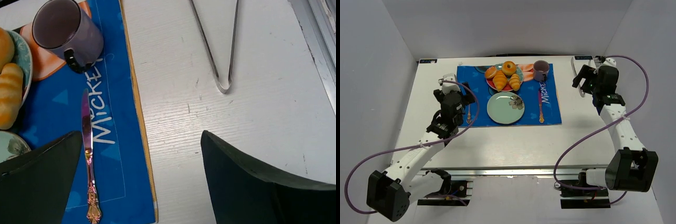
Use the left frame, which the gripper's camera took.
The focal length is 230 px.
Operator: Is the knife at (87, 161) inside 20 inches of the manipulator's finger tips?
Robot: yes
